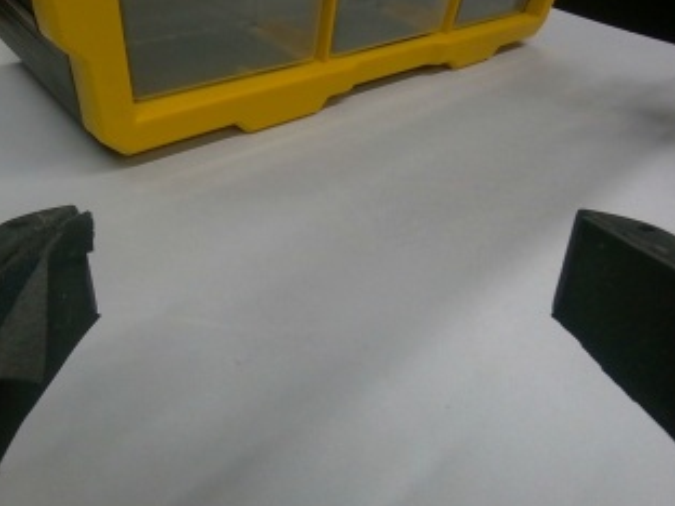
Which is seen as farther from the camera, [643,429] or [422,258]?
[422,258]

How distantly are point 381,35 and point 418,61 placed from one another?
40mm

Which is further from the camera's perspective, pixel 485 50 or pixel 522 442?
pixel 485 50

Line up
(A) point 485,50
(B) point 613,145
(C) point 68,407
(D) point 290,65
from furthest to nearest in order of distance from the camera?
(A) point 485,50 > (B) point 613,145 > (D) point 290,65 > (C) point 68,407

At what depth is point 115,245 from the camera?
175 millimetres

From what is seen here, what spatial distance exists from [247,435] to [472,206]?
155mm

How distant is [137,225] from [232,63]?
9.8 centimetres

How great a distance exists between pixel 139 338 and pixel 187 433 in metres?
0.037

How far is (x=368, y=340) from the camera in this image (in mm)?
163

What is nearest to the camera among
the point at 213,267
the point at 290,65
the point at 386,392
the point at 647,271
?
the point at 647,271

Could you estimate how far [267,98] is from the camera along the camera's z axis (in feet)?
0.794

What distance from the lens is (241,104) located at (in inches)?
9.15

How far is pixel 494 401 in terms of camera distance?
0.153m

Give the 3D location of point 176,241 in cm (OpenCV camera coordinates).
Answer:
(-6.4, -0.5, 18.3)

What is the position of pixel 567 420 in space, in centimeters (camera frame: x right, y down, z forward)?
(7.2, 5.3, 15.3)

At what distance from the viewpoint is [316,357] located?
0.154 meters

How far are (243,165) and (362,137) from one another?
75mm

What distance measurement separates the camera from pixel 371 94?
31.1cm

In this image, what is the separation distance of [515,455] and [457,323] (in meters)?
0.049

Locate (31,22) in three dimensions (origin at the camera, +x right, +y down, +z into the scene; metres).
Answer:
(-0.126, -0.095, 0.182)

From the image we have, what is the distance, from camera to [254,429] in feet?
0.435

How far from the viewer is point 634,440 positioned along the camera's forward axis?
152 millimetres

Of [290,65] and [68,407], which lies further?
[290,65]
